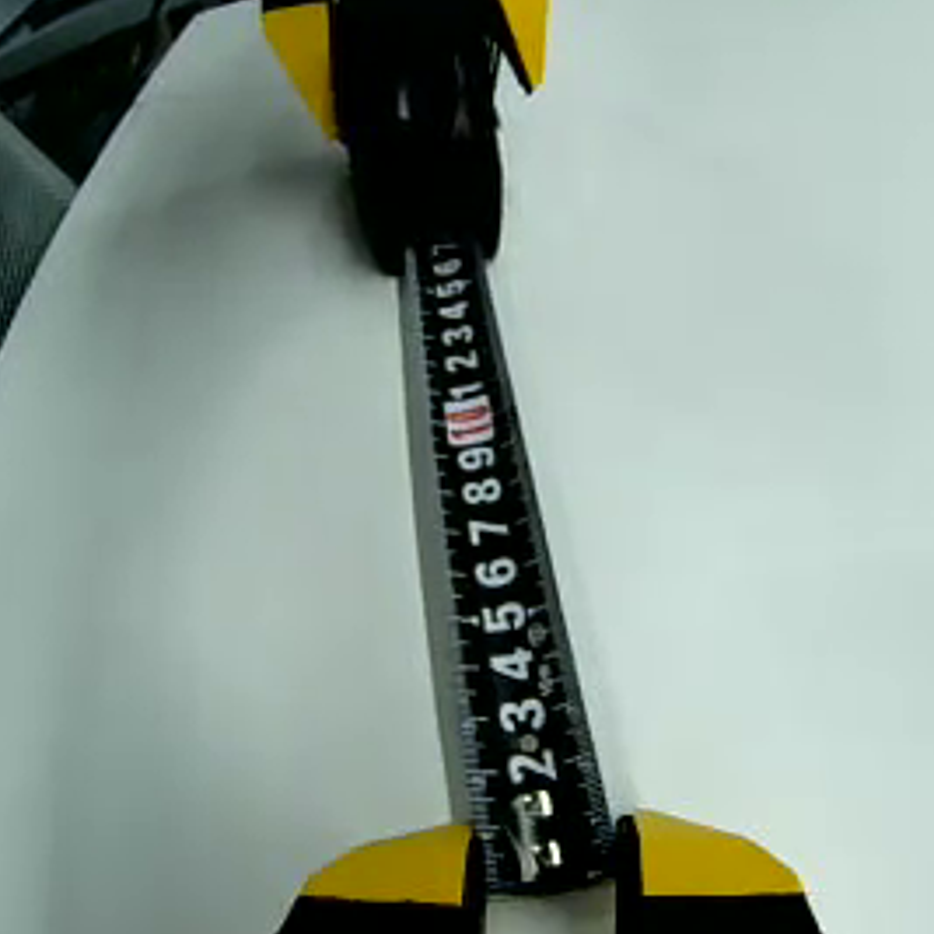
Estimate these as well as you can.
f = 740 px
Please report the distance between the lens and the black tape measure seen at <540, 816>. Report lengths in centimetres.

The depth is 11.2cm.

Width of the black tape measure seen at <540, 816> please. Report lengths in centimetres.

It measures about 2.1cm.

